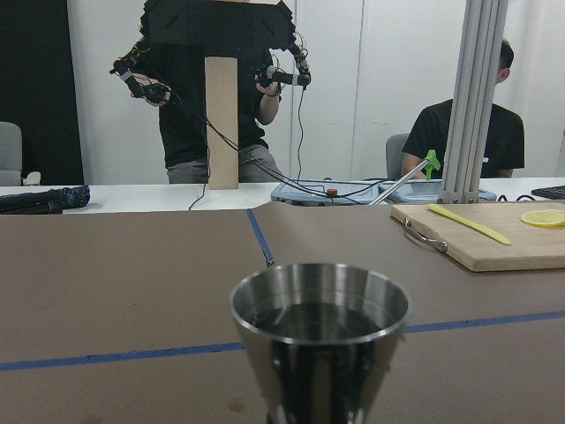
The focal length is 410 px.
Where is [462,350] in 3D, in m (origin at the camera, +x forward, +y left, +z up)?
(0.334, -0.146, -0.111)

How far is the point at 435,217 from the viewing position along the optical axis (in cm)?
62.8

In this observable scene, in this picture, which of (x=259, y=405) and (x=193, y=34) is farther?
(x=193, y=34)

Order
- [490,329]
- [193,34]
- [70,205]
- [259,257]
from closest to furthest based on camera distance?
1. [490,329]
2. [259,257]
3. [70,205]
4. [193,34]

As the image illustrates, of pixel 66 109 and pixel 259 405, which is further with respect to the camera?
pixel 66 109

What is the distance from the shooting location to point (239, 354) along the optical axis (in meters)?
0.322

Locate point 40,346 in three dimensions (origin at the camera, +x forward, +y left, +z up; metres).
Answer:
(0.325, 0.193, -0.105)

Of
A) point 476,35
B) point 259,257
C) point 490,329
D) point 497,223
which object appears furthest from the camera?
point 476,35

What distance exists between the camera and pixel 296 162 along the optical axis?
2.681 metres

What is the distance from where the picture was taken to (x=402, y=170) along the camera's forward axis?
190.4 cm

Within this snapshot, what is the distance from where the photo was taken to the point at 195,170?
1555 millimetres

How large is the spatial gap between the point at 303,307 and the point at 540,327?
287 mm

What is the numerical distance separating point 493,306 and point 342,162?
2393 millimetres

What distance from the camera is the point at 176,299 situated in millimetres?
406

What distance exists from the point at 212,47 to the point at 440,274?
983 millimetres

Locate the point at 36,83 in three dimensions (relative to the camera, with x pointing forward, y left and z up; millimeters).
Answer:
(2116, 1275, 677)

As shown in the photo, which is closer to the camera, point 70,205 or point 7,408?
point 7,408

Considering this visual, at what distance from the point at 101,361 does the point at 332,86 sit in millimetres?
2497

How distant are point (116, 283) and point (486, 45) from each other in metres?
0.664

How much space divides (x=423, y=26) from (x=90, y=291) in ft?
9.005

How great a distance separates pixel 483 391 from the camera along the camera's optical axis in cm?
28.7

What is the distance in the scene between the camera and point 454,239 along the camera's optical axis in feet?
1.752

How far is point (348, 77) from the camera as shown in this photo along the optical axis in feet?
8.503
